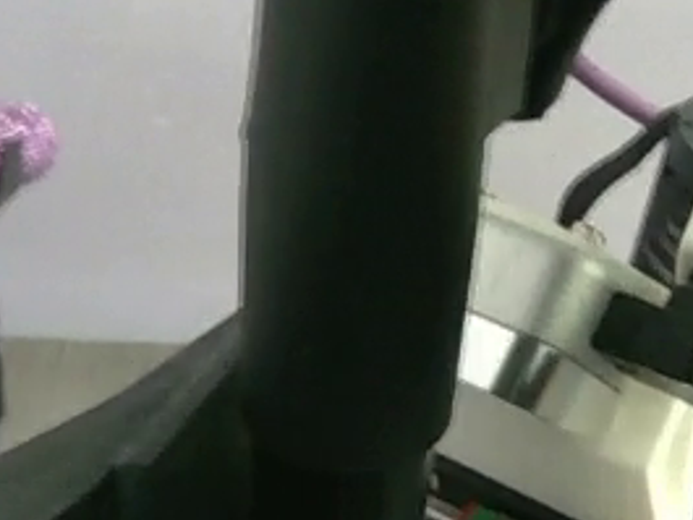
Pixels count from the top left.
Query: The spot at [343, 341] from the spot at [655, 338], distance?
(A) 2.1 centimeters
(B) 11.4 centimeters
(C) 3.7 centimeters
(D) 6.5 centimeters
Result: D
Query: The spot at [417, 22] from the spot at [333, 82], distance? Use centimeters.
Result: 0.8 centimeters
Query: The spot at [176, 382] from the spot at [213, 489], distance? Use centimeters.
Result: 1.2 centimeters
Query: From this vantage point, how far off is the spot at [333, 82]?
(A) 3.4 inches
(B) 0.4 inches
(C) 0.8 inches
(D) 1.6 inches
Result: A
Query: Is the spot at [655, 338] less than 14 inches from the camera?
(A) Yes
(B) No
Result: A
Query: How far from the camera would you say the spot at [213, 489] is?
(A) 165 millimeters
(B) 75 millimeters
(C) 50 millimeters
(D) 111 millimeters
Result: D
